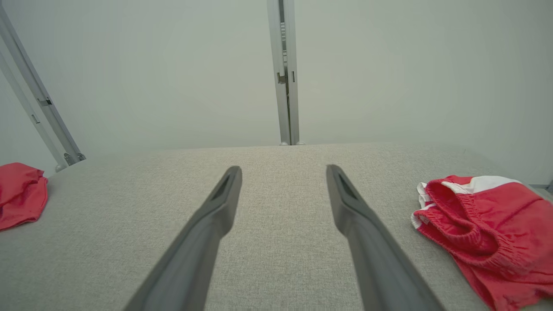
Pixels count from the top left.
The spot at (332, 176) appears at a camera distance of 0.102m.
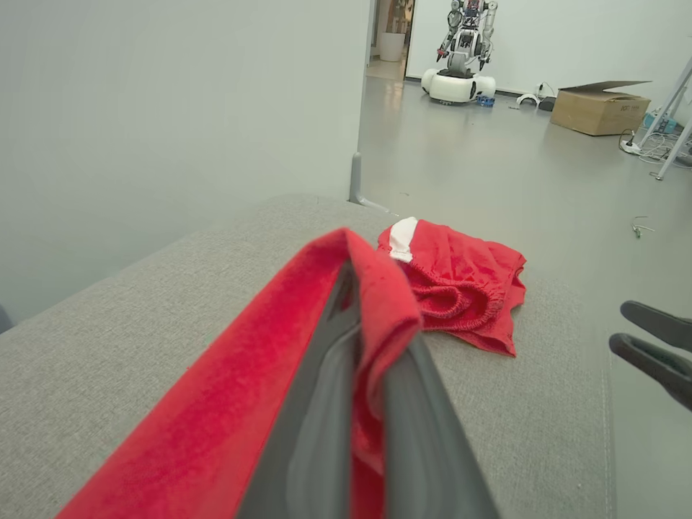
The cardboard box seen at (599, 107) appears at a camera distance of 3.699m.
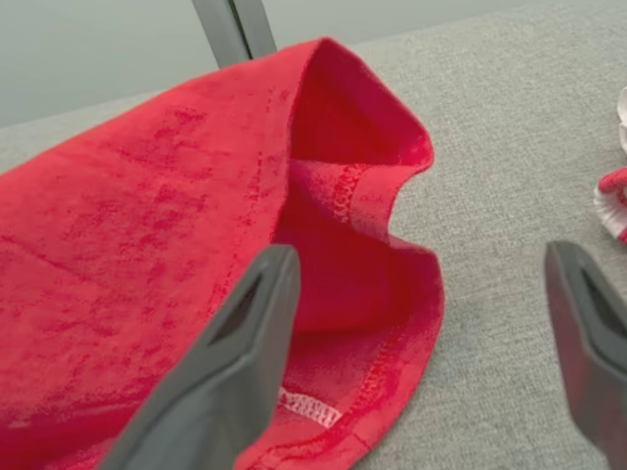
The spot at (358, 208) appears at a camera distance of 0.161m.
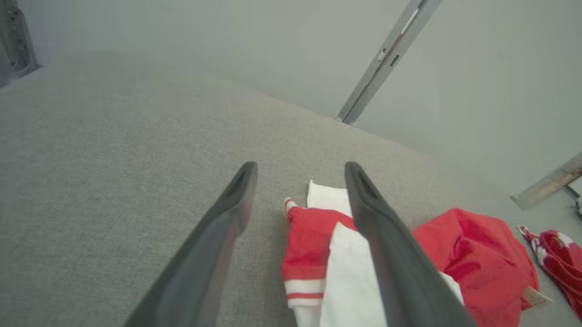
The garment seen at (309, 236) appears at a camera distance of 0.181m.
